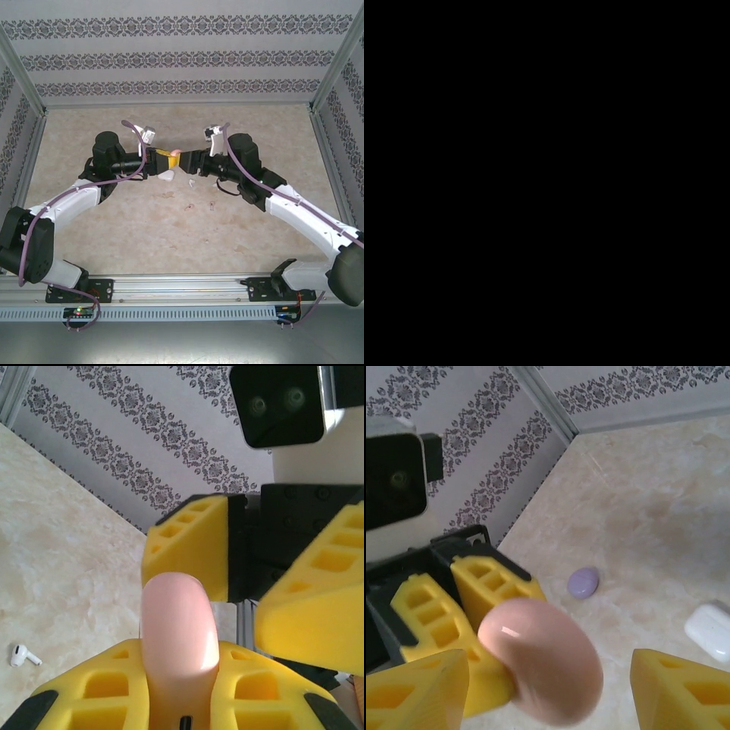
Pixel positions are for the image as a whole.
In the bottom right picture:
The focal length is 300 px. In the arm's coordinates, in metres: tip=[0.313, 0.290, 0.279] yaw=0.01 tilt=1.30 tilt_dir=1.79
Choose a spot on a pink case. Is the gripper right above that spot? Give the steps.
Pink case: at (540, 658)
Going straight down, the gripper lands at: (550, 663)
Gap right in the picture ≈ -0.001 m
Gap up in the picture ≈ 0.001 m
Picture right, in the arm's axes = (cos(yaw), sin(yaw)) = (cos(0.01), sin(0.01)) = (1.000, 0.010)
Picture up, in the arm's axes = (-sin(yaw), cos(yaw)) = (-0.010, 1.000)
Move = gap right · picture right + gap up · picture up = -0.001 · (1.000, 0.010) + 0.001 · (-0.010, 1.000) = (-0.001, 0.001) m
New position = tip + move = (0.313, 0.290) + (-0.001, 0.001) = (0.312, 0.291) m
Distance to move = √((-0.001)² + 0.001²) = 0.001 m
Lined up (within 0.02 m)? 0.001 < 0.02, so yes
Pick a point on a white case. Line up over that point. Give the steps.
White case: at (718, 630)
Going straight down, the gripper lands at: (550, 663)
Gap right in the picture ≈ 0.029 m
Gap up in the picture ≈ 0.112 m
Picture right, in the arm's axes = (cos(yaw), sin(yaw)) = (cos(0.01), sin(0.01)) = (1.000, 0.010)
Picture up, in the arm's axes = (-sin(yaw), cos(yaw)) = (-0.010, 1.000)
Move = gap right · picture right + gap up · picture up = 0.029 · (1.000, 0.010) + 0.112 · (-0.010, 1.000) = (0.028, 0.112) m
New position = tip + move = (0.313, 0.290) + (0.028, 0.112) = (0.341, 0.402) m
Distance to move = √(0.028² + 0.112²) = 0.115 m
Lined up before the move (within 0.02 m)? 0.115 ≥ 0.02, so no
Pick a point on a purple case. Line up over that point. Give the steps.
Purple case: at (583, 582)
Going straight down, the gripper lands at: (550, 663)
Gap right in the picture ≈ -0.117 m (measured parallel to the ground, though from here the point appears right of the landing spot)
Gap up in the picture ≈ 0.243 m
Picture right, in the arm's axes = (cos(yaw), sin(yaw)) = (cos(0.01), sin(0.01)) = (1.000, 0.010)
Picture up, in the arm's axes = (-sin(yaw), cos(yaw)) = (-0.010, 1.000)
Move = gap right · picture right + gap up · picture up = -0.117 · (1.000, 0.010) + 0.243 · (-0.010, 1.000) = (-0.119, 0.242) m
New position = tip + move = (0.313, 0.290) + (-0.119, 0.242) = (0.194, 0.532) m
Distance to move = √((-0.119)² + 0.242²) = 0.270 m
Lined up before the move (within 0.02 m)? 0.270 ≥ 0.02, so no
